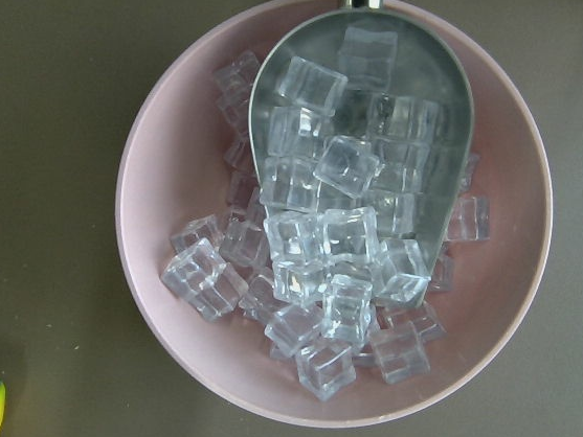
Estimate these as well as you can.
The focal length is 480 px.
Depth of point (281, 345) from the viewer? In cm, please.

As far as I can tell, point (281, 345) is 25.0 cm from the camera.

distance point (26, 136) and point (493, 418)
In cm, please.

Measured in 3D, the distance from point (26, 136) to point (493, 418) is 36.5 cm.

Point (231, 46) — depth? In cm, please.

Point (231, 46) appears at a camera distance of 23.2 cm.

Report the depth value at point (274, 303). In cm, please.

From the lens, point (274, 303) is about 25.5 cm away.

